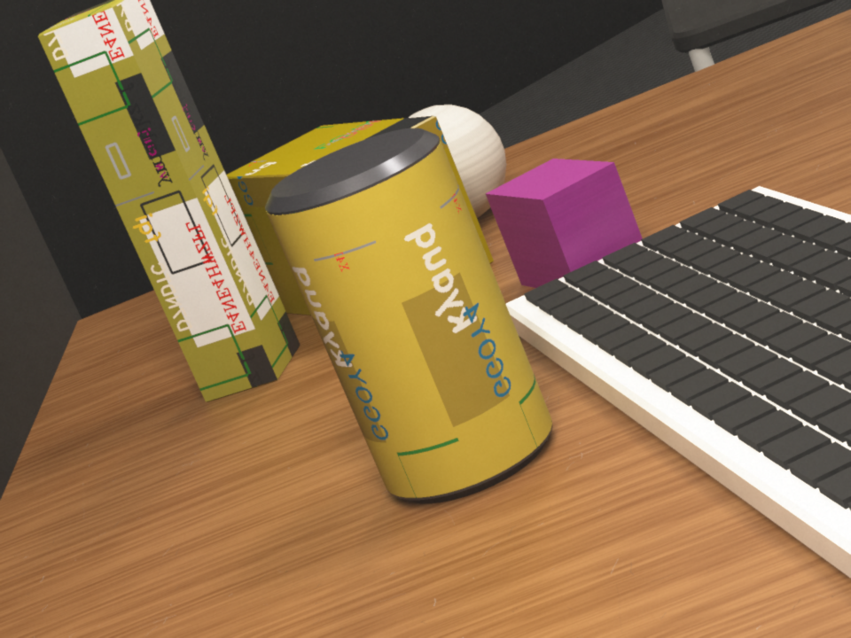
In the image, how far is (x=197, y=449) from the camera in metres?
0.81

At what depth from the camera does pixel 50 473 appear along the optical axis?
860 millimetres

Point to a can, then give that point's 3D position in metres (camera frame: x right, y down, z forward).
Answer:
(411, 315), at (-0.005, -0.001, 0.615)

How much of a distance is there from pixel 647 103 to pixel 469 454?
51.7 cm

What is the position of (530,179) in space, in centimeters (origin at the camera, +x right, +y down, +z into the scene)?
(4.8, -6.4, 83.0)

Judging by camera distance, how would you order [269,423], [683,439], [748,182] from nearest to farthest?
1. [683,439]
2. [269,423]
3. [748,182]

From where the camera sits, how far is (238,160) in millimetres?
4484

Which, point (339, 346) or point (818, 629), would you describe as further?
point (339, 346)

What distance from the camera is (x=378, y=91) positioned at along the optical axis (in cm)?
473.8

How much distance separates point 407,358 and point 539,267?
0.705ft

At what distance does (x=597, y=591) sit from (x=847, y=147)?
389 mm

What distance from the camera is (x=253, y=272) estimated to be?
34.18 inches

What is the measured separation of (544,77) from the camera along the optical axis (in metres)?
5.06

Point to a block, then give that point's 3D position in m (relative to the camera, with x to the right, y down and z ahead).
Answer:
(563, 218), at (0.060, -0.044, 0.792)

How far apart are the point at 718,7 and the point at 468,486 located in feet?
6.61

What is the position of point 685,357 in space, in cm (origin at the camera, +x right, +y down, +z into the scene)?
(9.1, 1.4, 63.5)

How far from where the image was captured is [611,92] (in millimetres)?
4546

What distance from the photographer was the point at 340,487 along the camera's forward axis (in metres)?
0.69

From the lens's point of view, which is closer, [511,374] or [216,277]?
[511,374]
